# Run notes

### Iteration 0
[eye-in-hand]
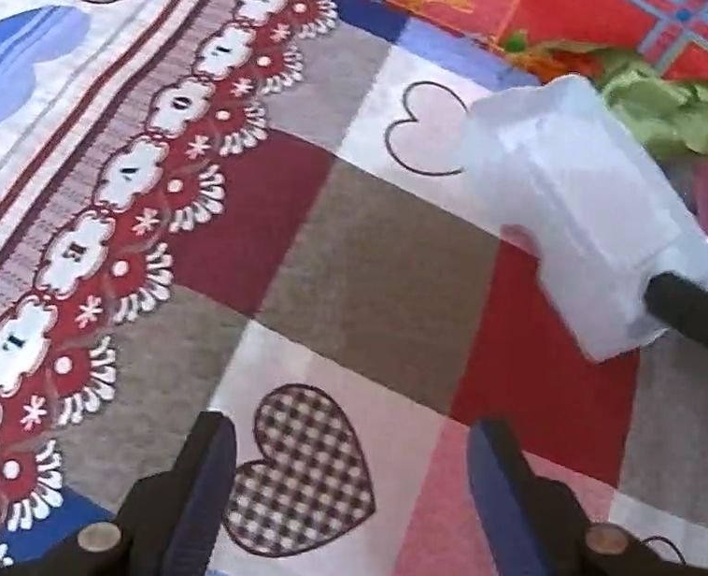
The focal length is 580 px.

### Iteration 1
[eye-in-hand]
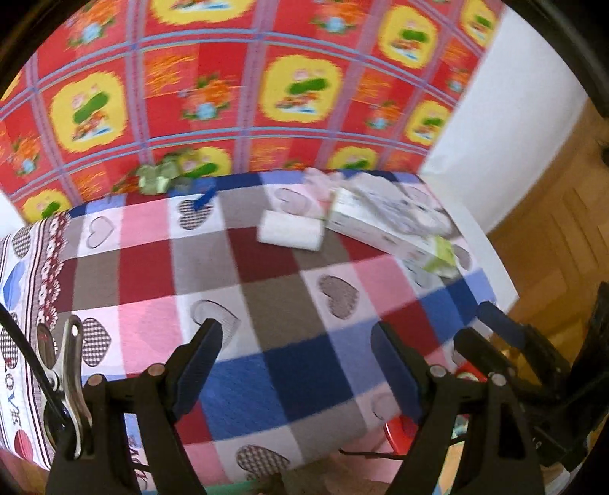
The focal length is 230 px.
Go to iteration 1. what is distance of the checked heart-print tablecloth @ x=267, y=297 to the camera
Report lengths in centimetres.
25.4 cm
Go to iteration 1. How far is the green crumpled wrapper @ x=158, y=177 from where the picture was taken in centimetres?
28.1 cm
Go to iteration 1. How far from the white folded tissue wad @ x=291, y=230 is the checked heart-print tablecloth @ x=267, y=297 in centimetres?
9.0 cm
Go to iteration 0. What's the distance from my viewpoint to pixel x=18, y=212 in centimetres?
19.2 cm
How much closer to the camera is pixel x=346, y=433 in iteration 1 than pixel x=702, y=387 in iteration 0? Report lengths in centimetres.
3.3 cm
